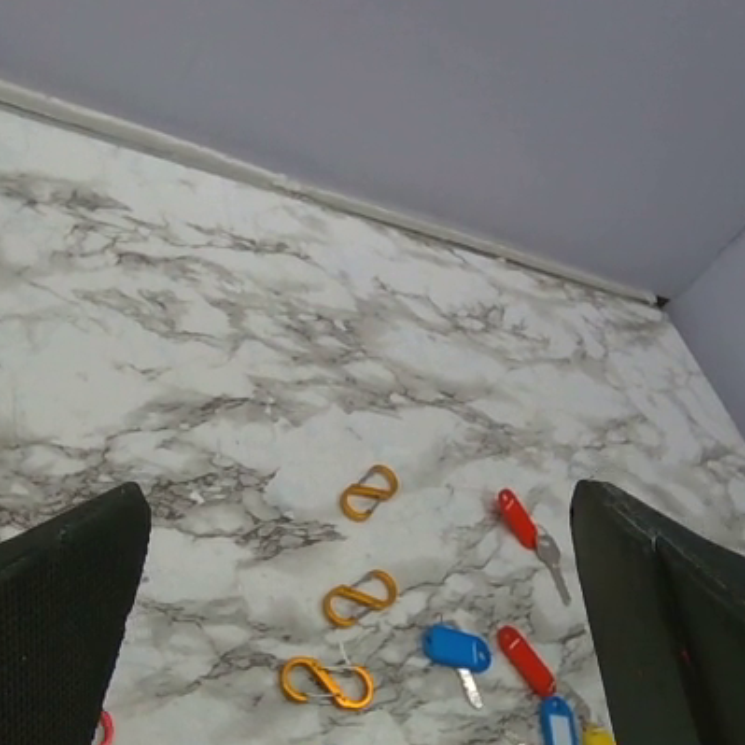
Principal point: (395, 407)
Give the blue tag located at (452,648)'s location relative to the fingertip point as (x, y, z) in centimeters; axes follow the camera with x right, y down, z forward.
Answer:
(4.0, 12.1, 27.3)
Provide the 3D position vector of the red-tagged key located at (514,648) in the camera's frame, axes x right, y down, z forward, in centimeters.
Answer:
(7.3, 14.8, 44.8)
